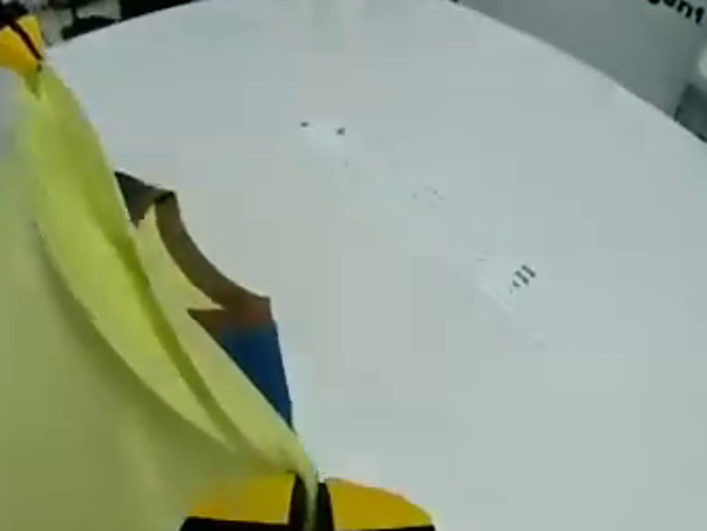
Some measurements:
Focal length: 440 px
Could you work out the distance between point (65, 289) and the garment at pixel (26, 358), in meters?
0.053 meters

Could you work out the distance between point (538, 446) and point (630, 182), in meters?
0.337 meters

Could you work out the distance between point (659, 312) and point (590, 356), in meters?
0.098 meters

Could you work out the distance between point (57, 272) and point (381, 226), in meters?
0.222 meters

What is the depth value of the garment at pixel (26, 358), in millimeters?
Maybe 198 millimeters.

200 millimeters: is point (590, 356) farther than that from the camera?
yep

